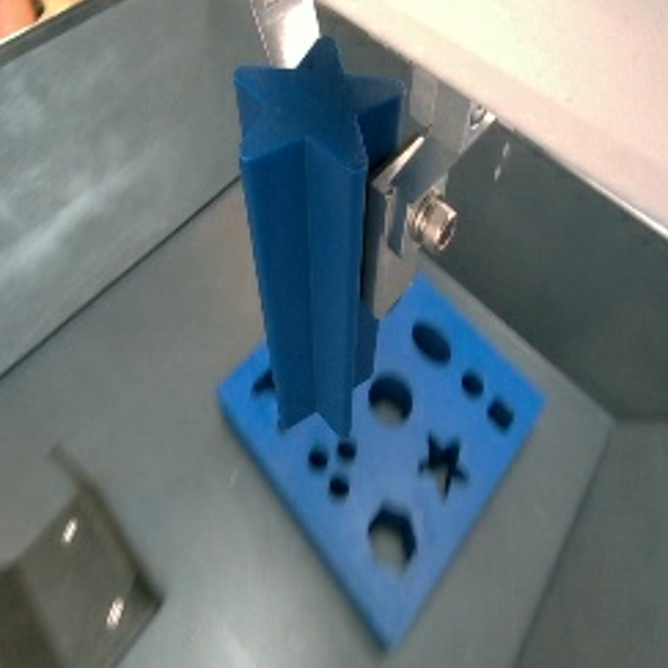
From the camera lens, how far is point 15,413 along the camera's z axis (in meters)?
0.445

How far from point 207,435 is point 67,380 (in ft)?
0.552

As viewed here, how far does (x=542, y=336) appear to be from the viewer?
486 mm

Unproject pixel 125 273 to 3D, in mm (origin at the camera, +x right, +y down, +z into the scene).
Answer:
(-259, -56, 525)

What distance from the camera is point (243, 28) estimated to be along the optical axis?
0.595 m

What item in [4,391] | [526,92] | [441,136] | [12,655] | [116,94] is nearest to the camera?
[526,92]

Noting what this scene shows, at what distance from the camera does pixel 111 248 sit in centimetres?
51.2

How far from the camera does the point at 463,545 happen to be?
40.6 centimetres

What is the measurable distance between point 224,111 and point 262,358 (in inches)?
12.03

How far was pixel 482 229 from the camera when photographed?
19.27 inches

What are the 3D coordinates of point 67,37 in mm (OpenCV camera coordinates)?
(-308, -257, 485)

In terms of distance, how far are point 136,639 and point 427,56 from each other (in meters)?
0.414

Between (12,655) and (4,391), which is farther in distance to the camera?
(4,391)

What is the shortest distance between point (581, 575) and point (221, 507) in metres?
0.330

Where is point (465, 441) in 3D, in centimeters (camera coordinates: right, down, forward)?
(12.1, 7.4, 39.6)

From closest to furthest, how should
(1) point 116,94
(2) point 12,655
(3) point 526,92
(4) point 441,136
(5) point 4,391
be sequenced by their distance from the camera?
(3) point 526,92
(4) point 441,136
(2) point 12,655
(5) point 4,391
(1) point 116,94

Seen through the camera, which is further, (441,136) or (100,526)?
(100,526)

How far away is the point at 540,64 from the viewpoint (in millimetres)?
60

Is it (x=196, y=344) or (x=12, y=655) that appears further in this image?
(x=196, y=344)

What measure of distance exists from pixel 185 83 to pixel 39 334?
0.293 metres

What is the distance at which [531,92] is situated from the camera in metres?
0.062

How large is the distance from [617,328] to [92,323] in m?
0.571

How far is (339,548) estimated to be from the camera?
0.353 m
